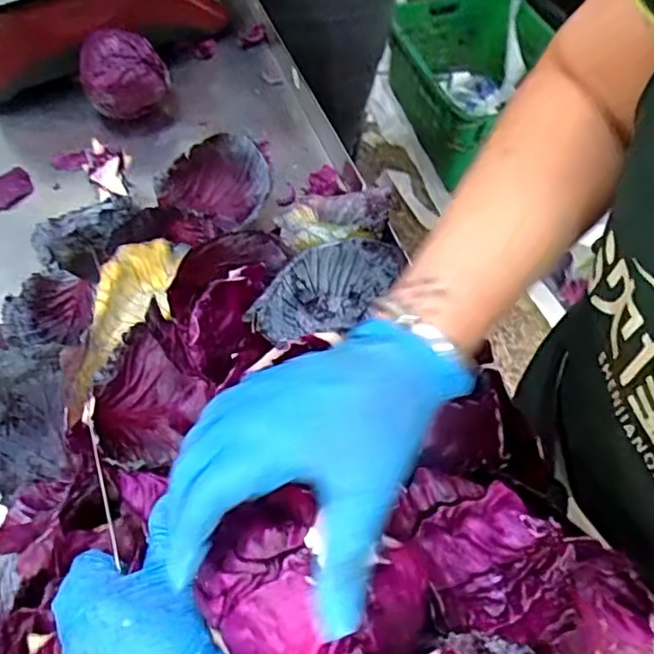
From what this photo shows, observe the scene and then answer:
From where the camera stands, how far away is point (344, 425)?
0.903 feet

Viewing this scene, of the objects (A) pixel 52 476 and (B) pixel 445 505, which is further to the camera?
(A) pixel 52 476

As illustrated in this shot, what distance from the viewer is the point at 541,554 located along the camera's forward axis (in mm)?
352

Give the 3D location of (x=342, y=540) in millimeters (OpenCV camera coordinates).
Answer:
(6, 90, 257)

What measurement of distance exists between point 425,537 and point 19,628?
25.1cm

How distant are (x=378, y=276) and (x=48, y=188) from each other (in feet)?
1.328

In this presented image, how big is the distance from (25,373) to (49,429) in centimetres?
5.4

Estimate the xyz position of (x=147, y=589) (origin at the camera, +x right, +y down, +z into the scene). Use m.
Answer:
(-0.096, 0.140, 0.315)

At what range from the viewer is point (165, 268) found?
494mm

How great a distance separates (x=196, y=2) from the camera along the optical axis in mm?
742

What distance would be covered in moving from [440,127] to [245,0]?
1.001 metres

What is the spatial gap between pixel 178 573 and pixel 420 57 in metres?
1.974

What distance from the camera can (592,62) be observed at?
34.2 centimetres

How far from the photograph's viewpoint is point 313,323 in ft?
1.306

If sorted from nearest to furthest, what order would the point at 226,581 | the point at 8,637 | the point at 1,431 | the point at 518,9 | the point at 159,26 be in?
the point at 226,581 < the point at 8,637 < the point at 1,431 < the point at 159,26 < the point at 518,9

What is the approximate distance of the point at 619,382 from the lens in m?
0.339

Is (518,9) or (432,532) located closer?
(432,532)

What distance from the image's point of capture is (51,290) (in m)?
0.524

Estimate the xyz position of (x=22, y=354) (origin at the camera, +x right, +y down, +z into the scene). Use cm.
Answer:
(-22.7, 2.0, 42.8)

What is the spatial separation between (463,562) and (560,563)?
51 millimetres

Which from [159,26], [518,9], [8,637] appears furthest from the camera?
[518,9]

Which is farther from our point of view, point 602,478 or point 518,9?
point 518,9

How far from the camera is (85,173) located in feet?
2.059
